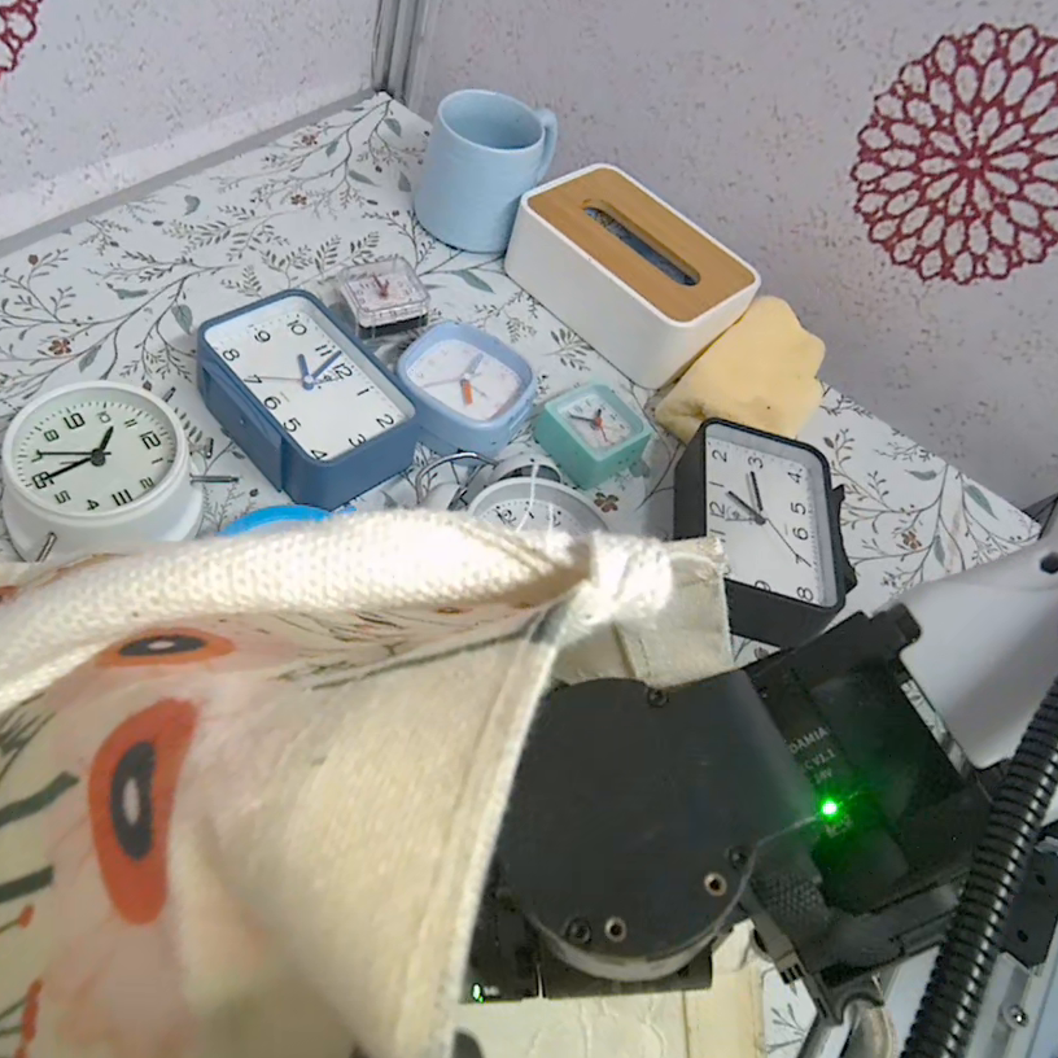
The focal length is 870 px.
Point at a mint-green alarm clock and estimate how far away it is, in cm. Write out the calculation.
Pixel: (597, 434)
Endpoints: (561, 395), (625, 469)
Size in pixels = √((625 - 561)² + (469 - 395)²) = 98 px
Physical size ≈ 6.9 cm
Distance from the camera = focal length · physical size / size in pixels = 870 · 6.9 / 98 = 61.3 cm
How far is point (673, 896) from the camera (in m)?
0.169
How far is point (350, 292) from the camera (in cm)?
65.0
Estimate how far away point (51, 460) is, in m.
0.484
